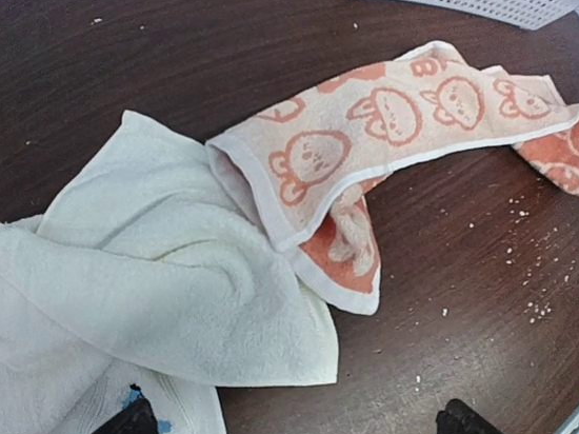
**Question:** Pixel x=228, y=18 and pixel x=5, y=197: which one is nearer to the camera?
**Answer:** pixel x=5, y=197

**Question:** Pixel x=265, y=72 farther than pixel x=240, y=231 by? In cm, please.
**Answer:** 6.6

**Question:** What depth does the camera see pixel x=48, y=408 at? In cm, please.
**Answer:** 16.0

**Question:** Find which of pixel x=506, y=168 and pixel x=298, y=354 lies farther from the camera.
**Answer:** pixel x=506, y=168

**Question:** I need the actual distance from pixel x=5, y=197 to pixel x=506, y=168, not the on-screen one. In cm, please.
**Answer:** 41.7

